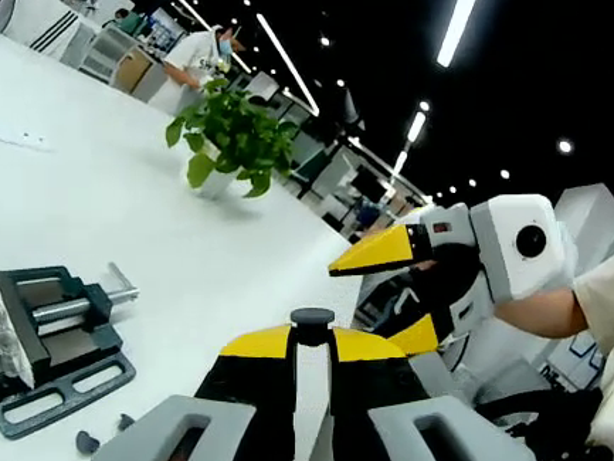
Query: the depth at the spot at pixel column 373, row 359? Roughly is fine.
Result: 9 centimetres.
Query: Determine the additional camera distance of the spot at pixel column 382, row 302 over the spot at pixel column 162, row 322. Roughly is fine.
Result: 264 centimetres.
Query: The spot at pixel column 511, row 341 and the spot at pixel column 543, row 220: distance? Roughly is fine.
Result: 212 centimetres.
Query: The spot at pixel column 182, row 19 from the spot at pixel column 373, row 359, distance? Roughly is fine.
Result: 672 centimetres.
